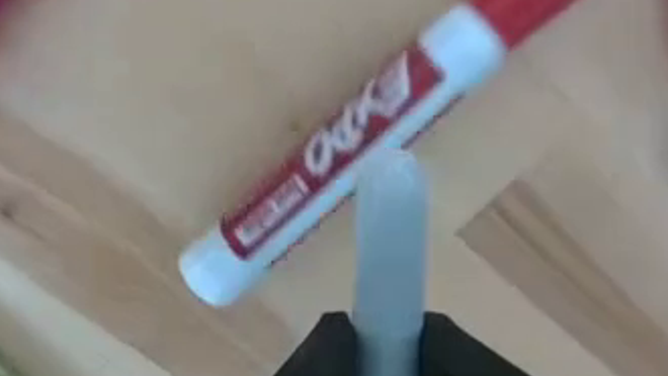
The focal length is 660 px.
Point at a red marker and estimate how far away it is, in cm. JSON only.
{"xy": [385, 112], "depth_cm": 14.5}
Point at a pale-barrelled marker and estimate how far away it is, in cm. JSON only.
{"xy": [385, 294], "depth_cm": 9.5}
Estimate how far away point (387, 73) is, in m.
0.15
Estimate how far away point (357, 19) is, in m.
0.15
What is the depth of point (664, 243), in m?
0.18
